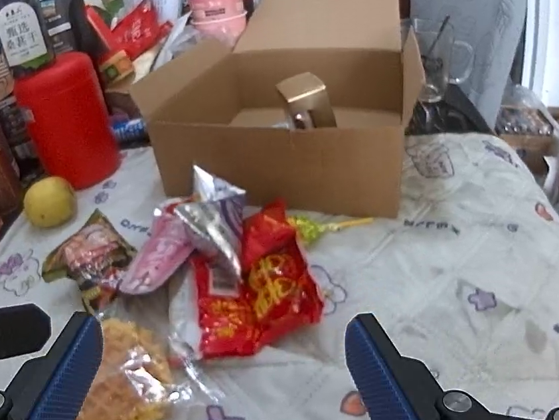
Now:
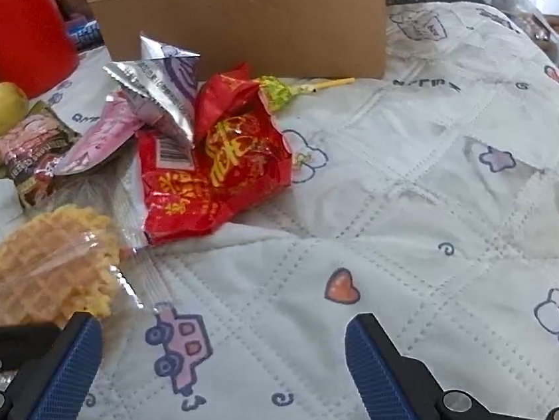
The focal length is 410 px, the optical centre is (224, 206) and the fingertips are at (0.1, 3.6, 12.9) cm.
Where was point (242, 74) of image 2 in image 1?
[281, 214]
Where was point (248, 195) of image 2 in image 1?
[285, 326]
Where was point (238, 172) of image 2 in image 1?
[278, 309]
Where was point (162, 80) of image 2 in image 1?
[219, 221]
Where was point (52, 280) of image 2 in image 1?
[117, 382]
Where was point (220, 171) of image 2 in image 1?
[263, 306]
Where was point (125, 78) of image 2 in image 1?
[188, 218]
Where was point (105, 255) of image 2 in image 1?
[169, 367]
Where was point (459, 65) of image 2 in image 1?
[461, 207]
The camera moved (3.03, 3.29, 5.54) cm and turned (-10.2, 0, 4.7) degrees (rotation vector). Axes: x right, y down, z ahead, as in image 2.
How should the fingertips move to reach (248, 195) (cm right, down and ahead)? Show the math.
In image 1: (285, 326)
Lens distortion: too large to triangulate
Estimated depth ≈ 20.2 cm
Right of the camera = (x − centre x) × depth ÷ focal length = (248 − 224) × 20.2 ÷ 410 = 1.2 cm
Down from the camera = (y − centre y) × depth ÷ focal length = (195 − 206) × 20.2 ÷ 410 = -0.5 cm
From the fingertips = (right, down, depth) − fingertips = (1.2, -0.5, 20.2) − (0.1, 3.6, 12.9) = (1.1, -4.1, 7.3) cm
Would the fingertips close on that exact spot? no
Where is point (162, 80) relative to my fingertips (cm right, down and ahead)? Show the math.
In image 1: (219, 221)
Lens distortion: too large to triangulate
Estimated depth ≈ 22.6 cm
Right of the camera ≈ -3.5 cm
Down from the camera ≈ -7.3 cm
From the fingertips = (right, down, depth) − fingertips = (-3.5, -7.3, 22.6) − (0.1, 3.6, 12.9) = (-3.6, -10.9, 9.7) cm
Would the fingertips close on that exact spot? no
